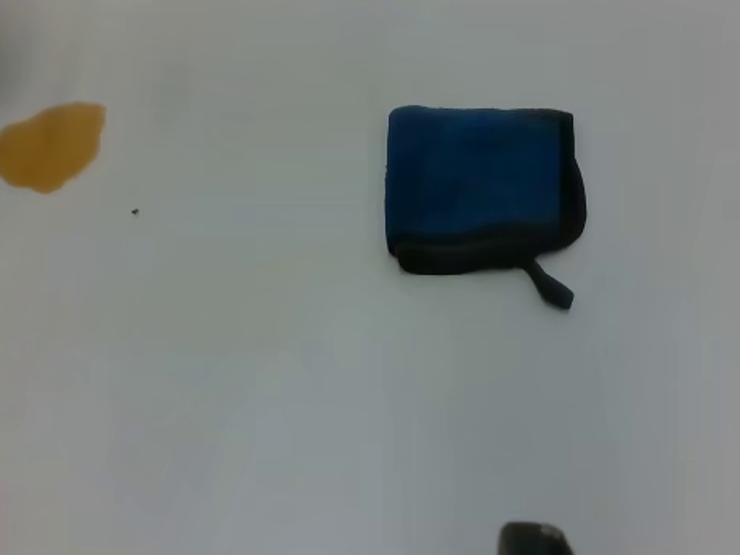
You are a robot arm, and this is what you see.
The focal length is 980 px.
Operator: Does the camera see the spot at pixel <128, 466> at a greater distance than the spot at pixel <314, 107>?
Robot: no
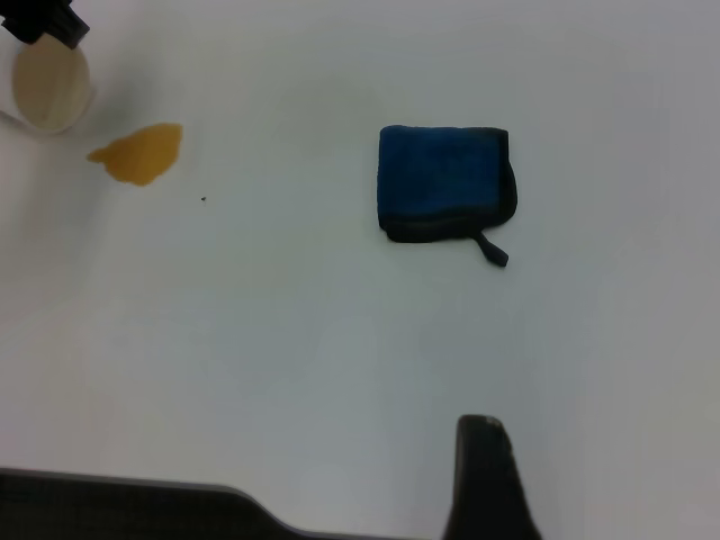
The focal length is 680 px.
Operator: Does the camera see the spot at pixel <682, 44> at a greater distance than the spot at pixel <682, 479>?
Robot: yes
